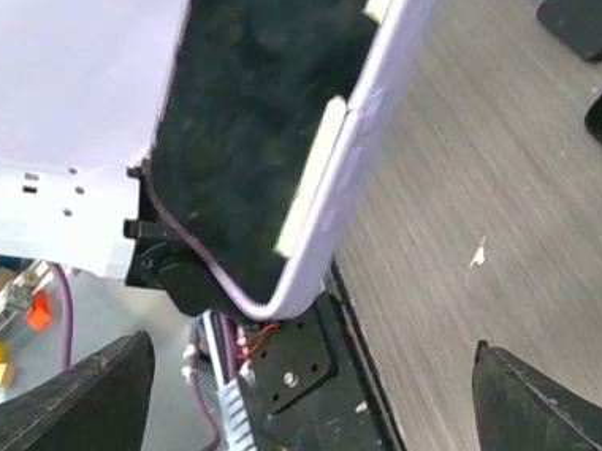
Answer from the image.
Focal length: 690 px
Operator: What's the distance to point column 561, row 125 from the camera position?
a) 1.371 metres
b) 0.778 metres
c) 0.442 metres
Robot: c
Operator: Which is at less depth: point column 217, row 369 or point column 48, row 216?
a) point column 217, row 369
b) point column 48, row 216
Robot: b
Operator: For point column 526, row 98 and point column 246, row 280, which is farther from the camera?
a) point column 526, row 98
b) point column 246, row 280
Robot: a
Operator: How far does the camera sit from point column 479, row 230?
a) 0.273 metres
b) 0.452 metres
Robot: b
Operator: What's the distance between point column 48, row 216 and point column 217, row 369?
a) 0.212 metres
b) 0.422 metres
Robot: a
